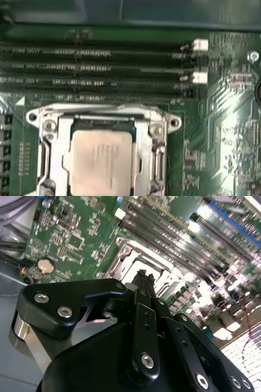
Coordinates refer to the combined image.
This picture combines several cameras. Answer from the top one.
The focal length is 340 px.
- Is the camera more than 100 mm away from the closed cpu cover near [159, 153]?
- Yes.
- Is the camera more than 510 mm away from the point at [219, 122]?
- No.
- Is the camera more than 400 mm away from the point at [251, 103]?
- No.
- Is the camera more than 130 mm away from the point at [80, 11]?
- Yes.
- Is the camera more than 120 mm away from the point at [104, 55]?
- Yes.
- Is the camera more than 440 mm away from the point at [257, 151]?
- No.
